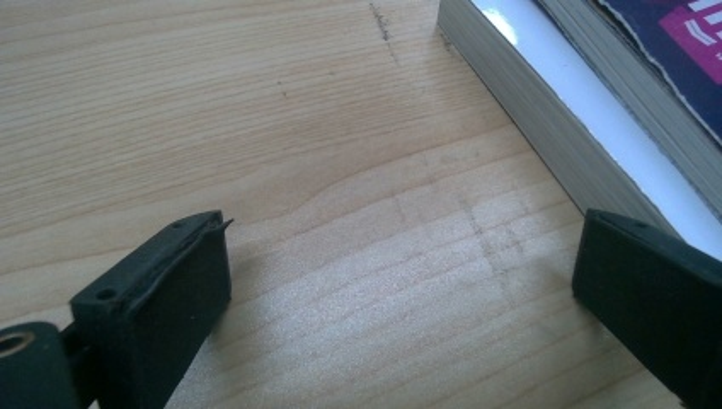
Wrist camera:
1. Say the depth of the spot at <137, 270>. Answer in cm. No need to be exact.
about 6 centimetres
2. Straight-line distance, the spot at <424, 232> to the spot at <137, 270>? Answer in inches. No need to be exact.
about 3 inches
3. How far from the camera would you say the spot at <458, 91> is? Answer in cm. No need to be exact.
about 13 centimetres
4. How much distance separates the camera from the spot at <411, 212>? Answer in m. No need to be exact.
about 0.11 metres
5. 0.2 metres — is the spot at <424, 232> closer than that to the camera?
yes
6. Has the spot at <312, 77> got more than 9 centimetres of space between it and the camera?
yes
